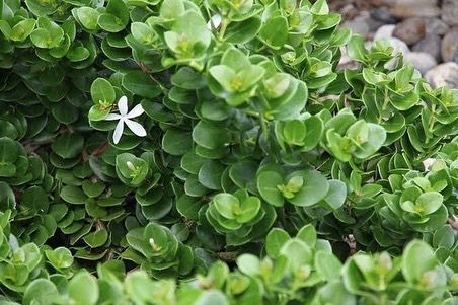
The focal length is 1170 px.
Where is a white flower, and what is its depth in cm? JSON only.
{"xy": [127, 120], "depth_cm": 109.7}
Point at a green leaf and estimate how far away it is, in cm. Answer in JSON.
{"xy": [413, 259], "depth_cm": 86.0}
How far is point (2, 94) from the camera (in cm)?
117.6
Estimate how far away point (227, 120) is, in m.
0.97
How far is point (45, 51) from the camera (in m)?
1.11
